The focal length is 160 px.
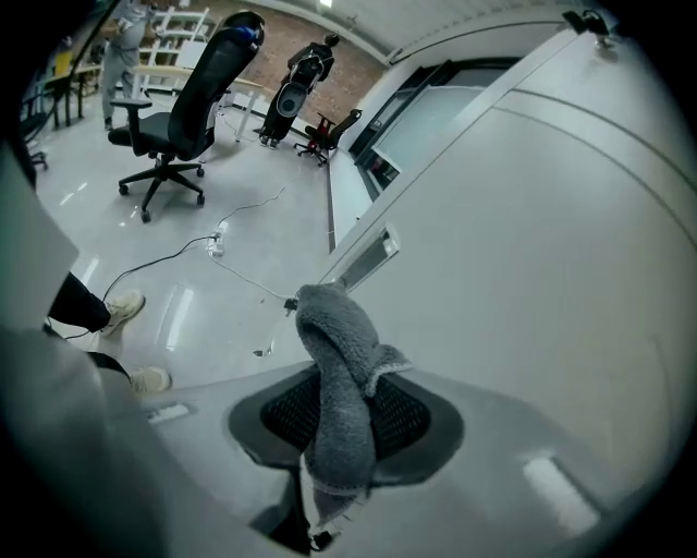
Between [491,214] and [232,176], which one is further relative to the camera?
[232,176]

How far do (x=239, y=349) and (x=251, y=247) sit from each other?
59.4 centimetres

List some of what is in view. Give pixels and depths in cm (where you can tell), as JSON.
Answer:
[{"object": "cloth", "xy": [340, 372], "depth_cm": 8.3}, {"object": "door", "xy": [545, 263]}]

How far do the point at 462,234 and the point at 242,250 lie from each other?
3.462 feet

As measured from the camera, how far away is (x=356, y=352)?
8.3cm

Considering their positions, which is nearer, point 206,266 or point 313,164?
point 206,266

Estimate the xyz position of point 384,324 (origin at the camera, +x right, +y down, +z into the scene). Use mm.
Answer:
(25, 32, 112)

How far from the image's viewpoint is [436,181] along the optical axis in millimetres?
107

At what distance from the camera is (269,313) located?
30.57 inches

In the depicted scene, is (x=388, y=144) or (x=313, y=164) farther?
(x=313, y=164)

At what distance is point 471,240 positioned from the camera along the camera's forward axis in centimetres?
7.6

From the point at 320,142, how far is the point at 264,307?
2.815m

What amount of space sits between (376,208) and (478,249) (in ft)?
0.392

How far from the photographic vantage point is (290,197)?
4.633 ft

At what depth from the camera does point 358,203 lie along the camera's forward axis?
1.416m

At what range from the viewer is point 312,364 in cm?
9.5

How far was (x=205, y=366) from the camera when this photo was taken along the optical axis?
487 millimetres

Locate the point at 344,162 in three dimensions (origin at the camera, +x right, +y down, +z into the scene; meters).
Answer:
(-0.063, -1.692, 2.097)
